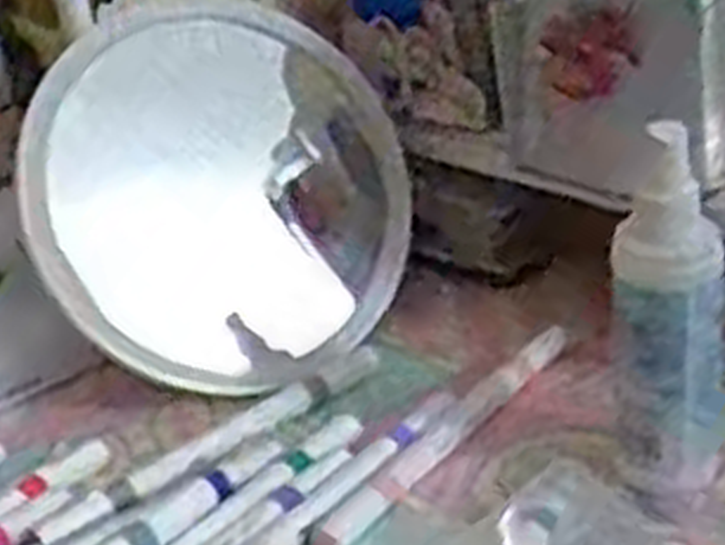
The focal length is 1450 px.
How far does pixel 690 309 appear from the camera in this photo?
18.98 inches

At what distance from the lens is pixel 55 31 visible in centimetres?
64.7

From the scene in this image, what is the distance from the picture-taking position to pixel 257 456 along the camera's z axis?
568mm

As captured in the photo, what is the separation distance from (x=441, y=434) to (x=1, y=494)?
0.565 ft

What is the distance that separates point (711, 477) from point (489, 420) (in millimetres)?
91

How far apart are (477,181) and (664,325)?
7.60 inches

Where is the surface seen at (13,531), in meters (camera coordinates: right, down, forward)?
(-0.127, 0.095, 0.545)

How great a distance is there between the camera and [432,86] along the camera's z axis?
26.13 inches

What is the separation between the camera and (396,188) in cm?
67.8

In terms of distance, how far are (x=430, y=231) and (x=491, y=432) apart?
0.574 feet

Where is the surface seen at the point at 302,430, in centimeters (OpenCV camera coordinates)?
(-2.4, 6.3, 58.4)

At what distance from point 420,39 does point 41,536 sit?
274mm

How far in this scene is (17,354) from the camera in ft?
2.19

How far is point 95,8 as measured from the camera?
645 mm

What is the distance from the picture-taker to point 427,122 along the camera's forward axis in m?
0.67

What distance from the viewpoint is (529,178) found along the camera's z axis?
23.91 inches

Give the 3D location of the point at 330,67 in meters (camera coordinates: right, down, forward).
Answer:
(-0.014, -0.094, 0.668)
